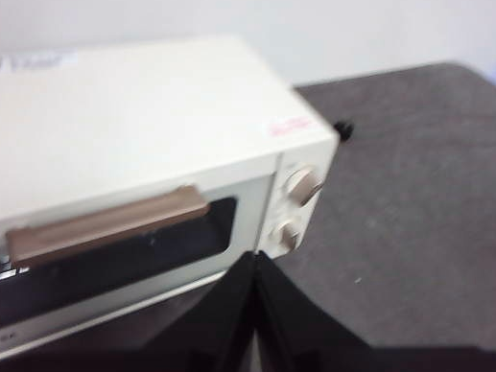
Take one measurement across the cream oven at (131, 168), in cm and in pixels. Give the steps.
Physical size ≈ 26.8 cm
Edge pixels: (120, 46), (144, 305)
Size in the image = √((144 − 120)² + (305 − 46)²) = 260 px
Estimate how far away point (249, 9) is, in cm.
69.2
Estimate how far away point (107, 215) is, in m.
0.311
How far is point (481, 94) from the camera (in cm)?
93.4
